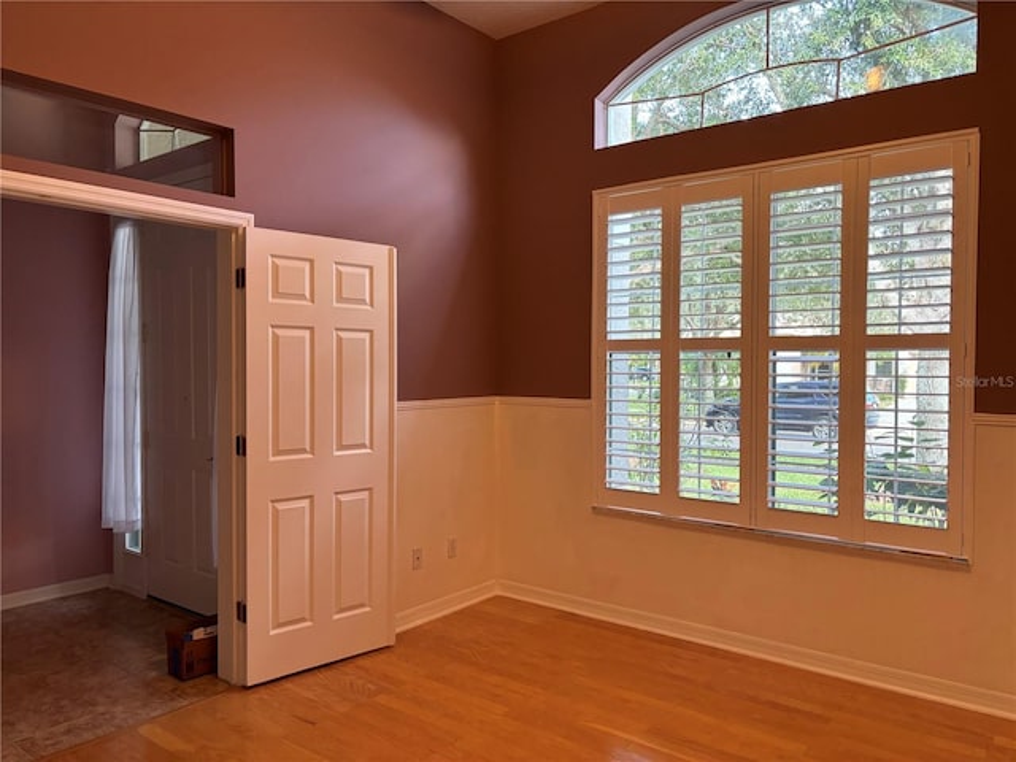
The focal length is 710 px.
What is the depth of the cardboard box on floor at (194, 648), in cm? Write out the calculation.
Endpoints: (192, 619), (192, 679)
Real span ≈ 27.9 cm
Span in pixels = 679 − 619 = 60 px
Distance from the camera = focal length × real span ÷ span in pixels = 710 × 27.9 ÷ 60 = 330.1 cm
